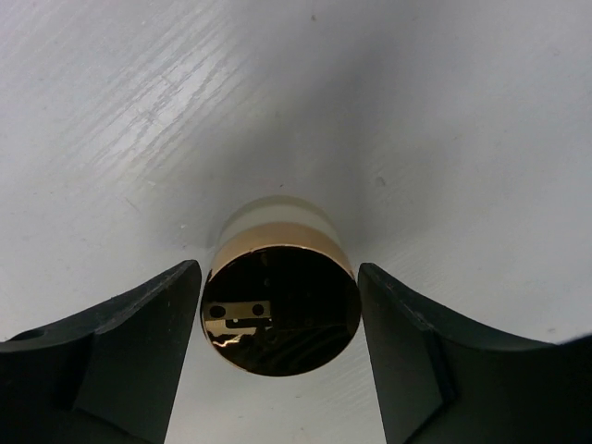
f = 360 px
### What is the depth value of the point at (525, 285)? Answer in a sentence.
Seen from the camera, the point at (525, 285) lies at a depth of 17.6 centimetres.

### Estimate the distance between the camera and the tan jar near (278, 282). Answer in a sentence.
The tan jar near (278, 282) lies at roughly 12.4 centimetres from the camera.

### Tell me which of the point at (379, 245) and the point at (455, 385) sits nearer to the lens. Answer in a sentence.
Between the point at (379, 245) and the point at (455, 385), the one more in the foreground is the point at (455, 385).

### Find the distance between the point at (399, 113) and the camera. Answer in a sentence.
The photo places the point at (399, 113) at a depth of 13.9 centimetres.

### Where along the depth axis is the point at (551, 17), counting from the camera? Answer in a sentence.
Relative to the camera, the point at (551, 17) sits at a depth of 12.8 centimetres.

